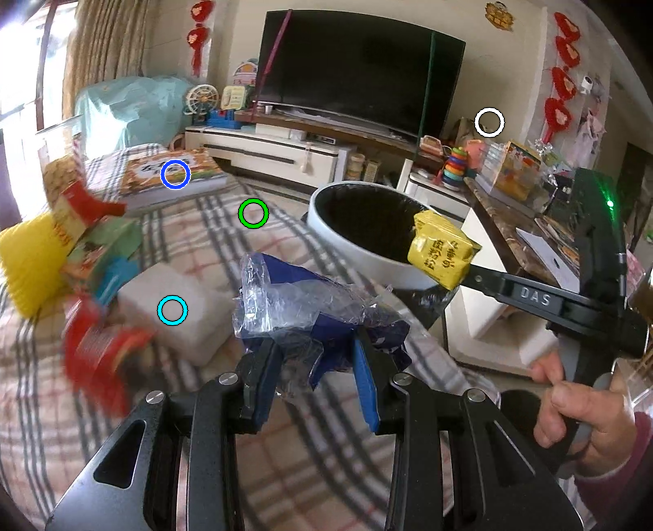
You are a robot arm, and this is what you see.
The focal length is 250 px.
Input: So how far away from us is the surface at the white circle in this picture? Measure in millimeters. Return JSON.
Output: {"answer_mm": 1093}
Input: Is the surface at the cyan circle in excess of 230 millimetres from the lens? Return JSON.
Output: {"answer": false}
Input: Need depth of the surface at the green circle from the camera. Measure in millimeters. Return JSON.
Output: {"answer_mm": 282}
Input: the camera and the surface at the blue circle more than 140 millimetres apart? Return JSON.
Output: {"answer": true}
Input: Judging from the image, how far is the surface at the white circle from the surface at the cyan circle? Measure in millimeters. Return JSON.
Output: {"answer_mm": 1801}
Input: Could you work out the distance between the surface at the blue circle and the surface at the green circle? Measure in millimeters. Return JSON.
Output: {"answer_mm": 157}
